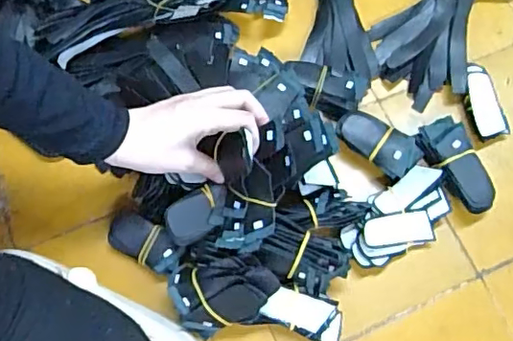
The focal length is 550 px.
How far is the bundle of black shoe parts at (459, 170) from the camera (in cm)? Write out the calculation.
Edge pixels: (433, 121), (480, 213)
True size ≈ 10.3 cm
Apparent size = sqrt((480 - 433)^2 + (213 - 121)^2) = 103 px
Depth = focal length * true size / apparent size = 550 * 10.3 / 103 = 55.0 cm
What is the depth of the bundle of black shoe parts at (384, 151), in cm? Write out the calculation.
Edge pixels: (346, 114), (411, 168)
True size ≈ 8.6 cm
Apparent size = sqrt((411 - 346)^2 + (168 - 114)^2) = 85 px
Depth = focal length * true size / apparent size = 550 * 8.6 / 85 = 55.6 cm
